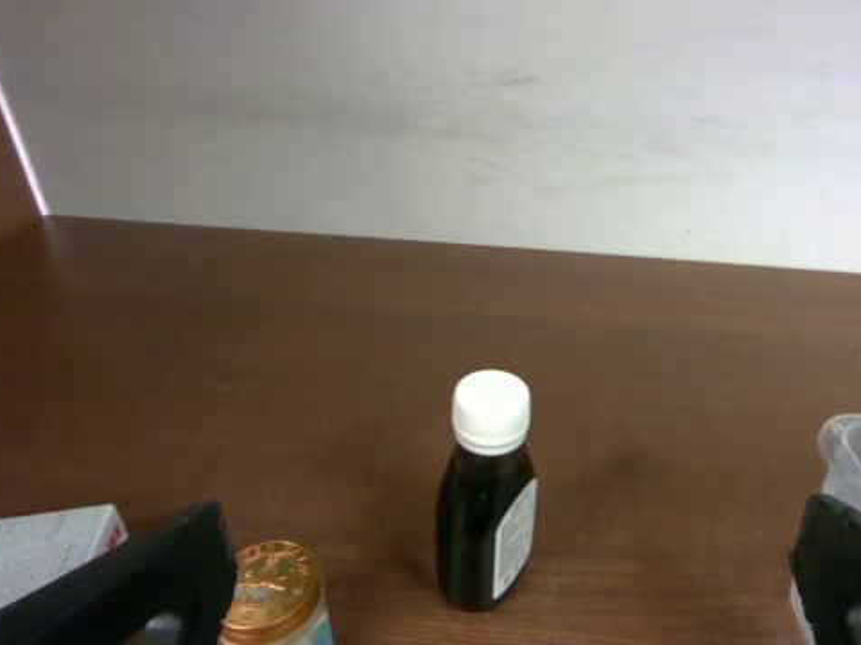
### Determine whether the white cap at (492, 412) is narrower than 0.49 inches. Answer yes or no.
no

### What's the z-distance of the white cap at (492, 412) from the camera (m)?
I'd estimate 0.216 meters.

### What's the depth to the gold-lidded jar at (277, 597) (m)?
Close to 0.209 meters.

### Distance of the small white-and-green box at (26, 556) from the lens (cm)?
Roughly 24.0 centimeters from the viewpoint.

